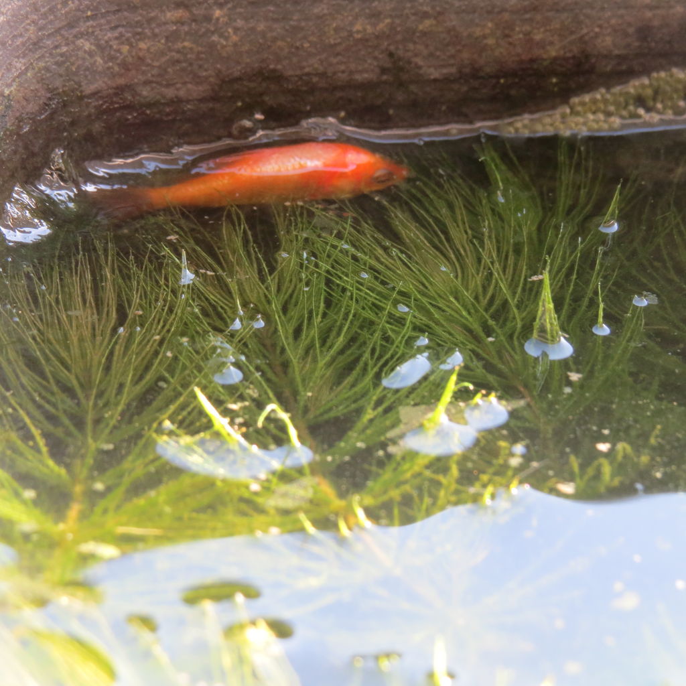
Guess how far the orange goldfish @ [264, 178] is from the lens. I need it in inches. 12.5 in.
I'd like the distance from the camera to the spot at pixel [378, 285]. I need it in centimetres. 27.1 cm.
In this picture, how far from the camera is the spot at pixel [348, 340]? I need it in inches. 10.0 in.
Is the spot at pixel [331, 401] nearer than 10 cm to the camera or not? Nope.
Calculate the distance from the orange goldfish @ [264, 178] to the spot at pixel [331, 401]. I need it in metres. 0.106 m.
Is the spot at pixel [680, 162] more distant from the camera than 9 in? Yep.
